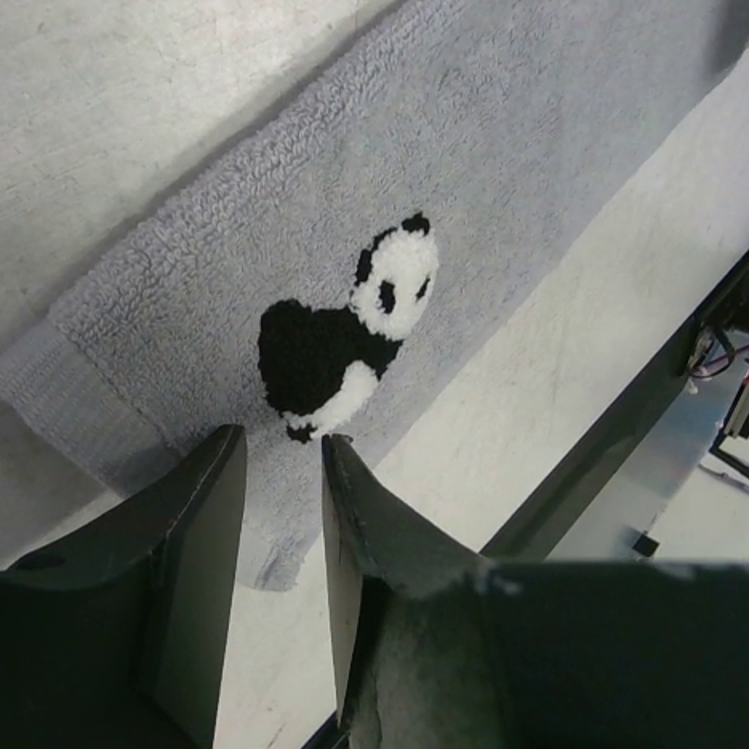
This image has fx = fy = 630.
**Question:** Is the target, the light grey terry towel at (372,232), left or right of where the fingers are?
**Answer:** My answer: right.

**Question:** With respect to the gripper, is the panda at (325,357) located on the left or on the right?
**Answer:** Hmm, right.

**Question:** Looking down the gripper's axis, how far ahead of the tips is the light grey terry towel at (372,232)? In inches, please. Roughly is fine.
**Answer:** About 2 inches along the axis.

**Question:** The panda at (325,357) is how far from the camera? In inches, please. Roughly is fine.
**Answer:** Approximately 6 inches.

